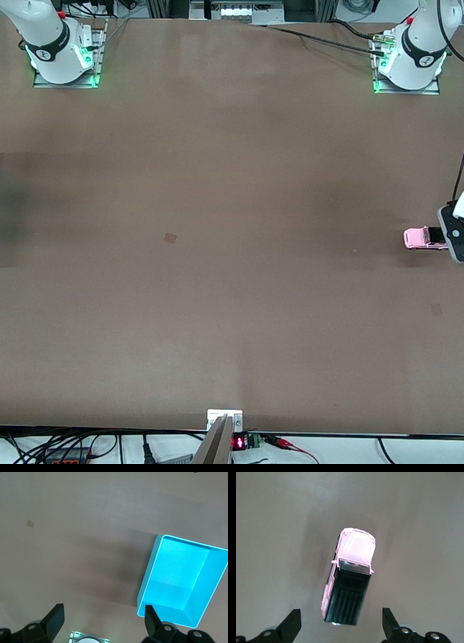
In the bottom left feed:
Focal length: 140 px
Measured along the approach axis, the fingertips are short of the cyan bin @ (x=146, y=583) by 326 millimetres.
With respect to the fingers, the cyan bin @ (x=146, y=583) is located on the right.
